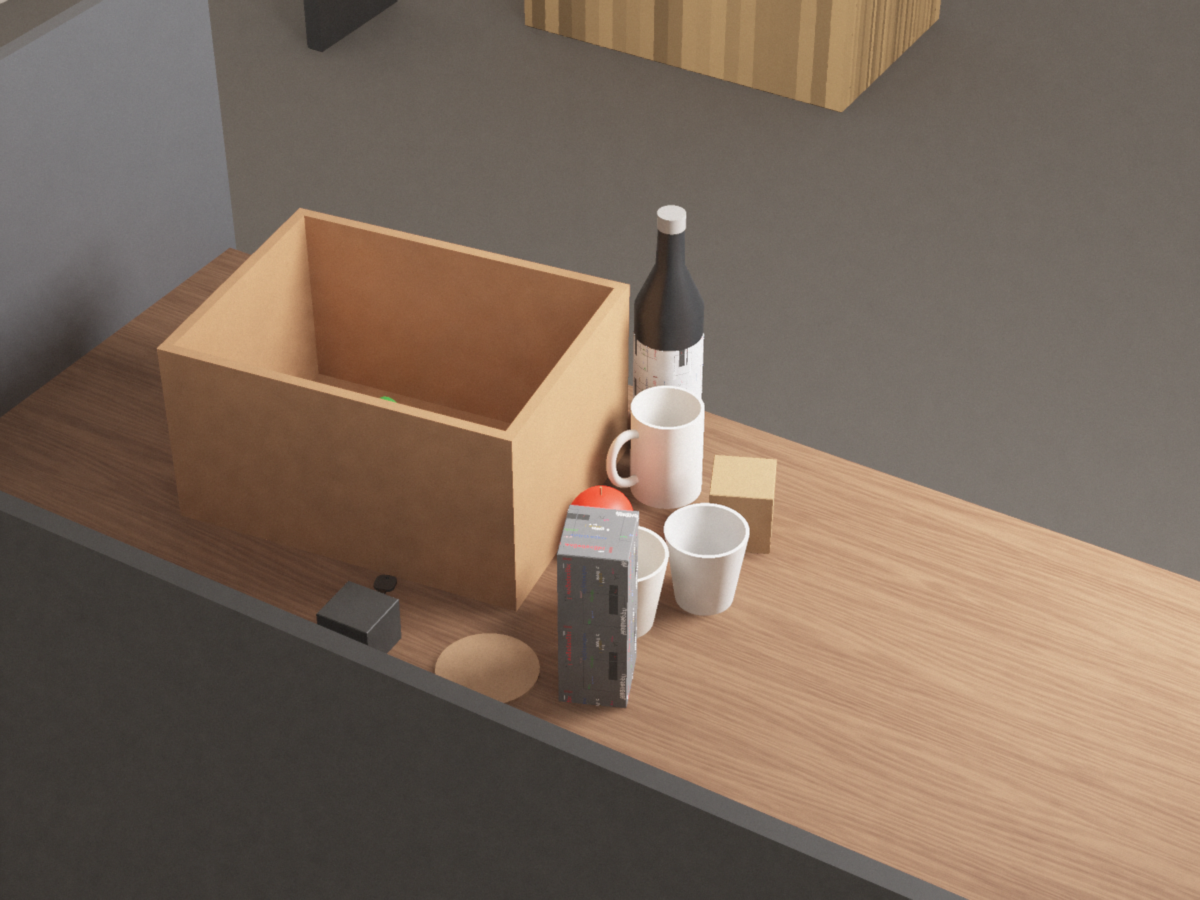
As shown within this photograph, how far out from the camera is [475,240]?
431.7 centimetres

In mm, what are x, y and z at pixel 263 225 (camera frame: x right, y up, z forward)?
(-661, 441, 4359)

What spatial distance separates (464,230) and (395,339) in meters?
1.841

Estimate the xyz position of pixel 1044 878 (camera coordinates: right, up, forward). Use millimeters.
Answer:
(400, -386, 1998)

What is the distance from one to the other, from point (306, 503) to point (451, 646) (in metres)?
0.227

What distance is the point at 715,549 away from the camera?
230.2 centimetres

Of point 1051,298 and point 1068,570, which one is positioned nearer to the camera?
point 1068,570

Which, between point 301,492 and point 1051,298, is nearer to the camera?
point 301,492

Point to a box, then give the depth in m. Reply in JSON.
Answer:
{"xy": [747, 495], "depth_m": 2.314}

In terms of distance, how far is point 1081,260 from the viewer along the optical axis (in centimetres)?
426.5

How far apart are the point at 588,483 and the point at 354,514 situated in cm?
26.6

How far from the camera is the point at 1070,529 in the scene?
362.0 cm

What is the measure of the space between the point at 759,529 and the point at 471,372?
0.399 meters

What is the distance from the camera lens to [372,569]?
233.3 centimetres

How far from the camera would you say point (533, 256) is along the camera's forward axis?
4.272 metres

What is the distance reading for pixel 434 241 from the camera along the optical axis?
243.6 centimetres

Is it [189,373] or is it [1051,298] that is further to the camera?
[1051,298]

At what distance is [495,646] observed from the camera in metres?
2.234
